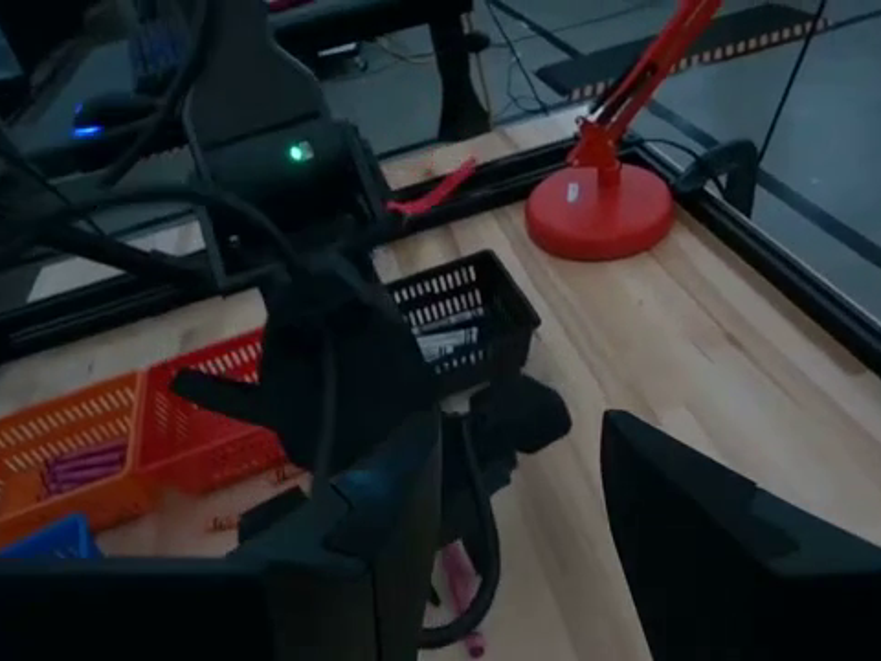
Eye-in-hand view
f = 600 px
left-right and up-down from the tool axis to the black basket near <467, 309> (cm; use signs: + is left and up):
[1.1, -11.4]
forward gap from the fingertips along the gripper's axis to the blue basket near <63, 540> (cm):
21.1
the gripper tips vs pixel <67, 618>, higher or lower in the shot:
higher
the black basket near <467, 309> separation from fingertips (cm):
43.0
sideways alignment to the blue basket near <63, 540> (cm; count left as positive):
26.9
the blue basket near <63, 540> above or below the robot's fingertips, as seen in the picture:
below
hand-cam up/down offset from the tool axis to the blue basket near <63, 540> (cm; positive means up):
-20.2
